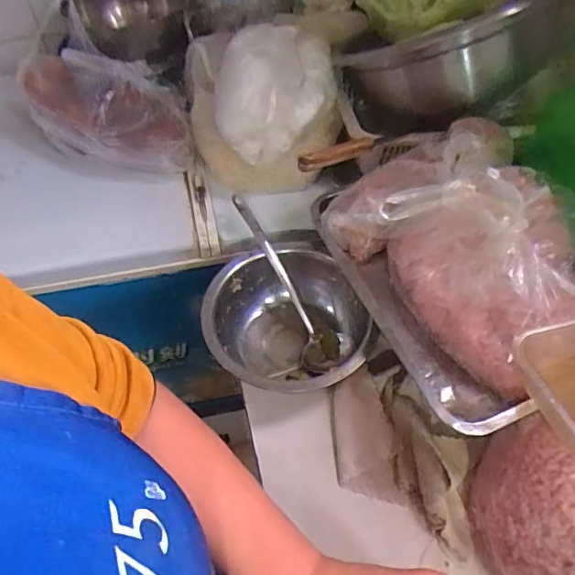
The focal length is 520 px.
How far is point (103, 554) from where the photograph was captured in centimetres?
23.5

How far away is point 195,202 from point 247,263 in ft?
0.473

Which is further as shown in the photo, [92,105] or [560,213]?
[92,105]

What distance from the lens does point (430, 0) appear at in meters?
0.721

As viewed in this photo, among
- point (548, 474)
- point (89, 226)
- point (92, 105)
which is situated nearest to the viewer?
point (548, 474)

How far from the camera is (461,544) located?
0.556m

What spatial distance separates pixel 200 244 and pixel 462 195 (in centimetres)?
38.2

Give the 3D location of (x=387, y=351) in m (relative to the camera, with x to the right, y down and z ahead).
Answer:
(0.141, 0.090, 0.733)

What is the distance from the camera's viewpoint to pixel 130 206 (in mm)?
861

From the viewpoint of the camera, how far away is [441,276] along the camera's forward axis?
1.947 ft

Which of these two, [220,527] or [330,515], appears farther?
[330,515]

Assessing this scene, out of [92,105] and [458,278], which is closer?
[458,278]

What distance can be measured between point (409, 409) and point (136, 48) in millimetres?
788

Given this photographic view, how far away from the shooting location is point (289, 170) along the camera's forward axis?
0.778 meters

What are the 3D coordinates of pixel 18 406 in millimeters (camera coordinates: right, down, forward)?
(-126, 56, 244)

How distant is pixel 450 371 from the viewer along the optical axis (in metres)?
0.587

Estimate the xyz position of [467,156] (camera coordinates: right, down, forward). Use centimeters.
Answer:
(19.1, -13.9, 55.2)

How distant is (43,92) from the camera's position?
0.799 metres

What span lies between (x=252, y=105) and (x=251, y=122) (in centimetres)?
2.2

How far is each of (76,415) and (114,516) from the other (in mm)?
59

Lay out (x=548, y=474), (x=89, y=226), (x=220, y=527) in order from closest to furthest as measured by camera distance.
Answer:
(x=220, y=527) → (x=548, y=474) → (x=89, y=226)

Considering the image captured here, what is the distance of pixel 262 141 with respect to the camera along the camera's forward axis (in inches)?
28.66

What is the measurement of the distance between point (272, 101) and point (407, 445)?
0.472 meters
